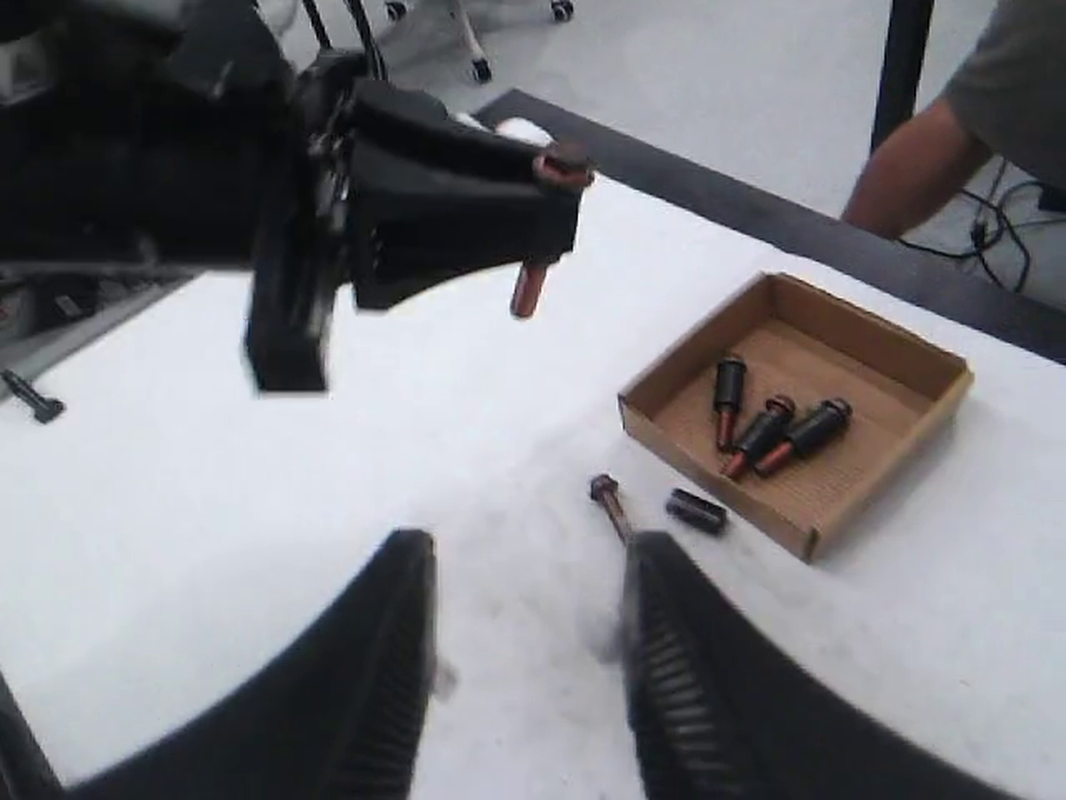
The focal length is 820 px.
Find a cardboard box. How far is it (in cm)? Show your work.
Location: (816, 349)
Endpoints: (698, 327), (895, 469)
Span in pixels = √((895 - 698)² + (469 - 327)²) = 243 px
Actual span ≈ 15.5 cm
Distance from the camera = focal length · actual span / span in pixels = 820 · 15.5 / 243 = 52.3 cm
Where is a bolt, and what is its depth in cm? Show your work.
Location: (605, 487)
Endpoints: (599, 475), (621, 540)
Span in pixels = √((621 - 599)² + (540 - 475)²) = 69 px
Actual span ≈ 4.2 cm
Distance from the camera = focal length · actual span / span in pixels = 820 · 4.2 / 69 = 49.9 cm
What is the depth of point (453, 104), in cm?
222.2
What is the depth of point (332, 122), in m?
0.245
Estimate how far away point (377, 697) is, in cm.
7.9
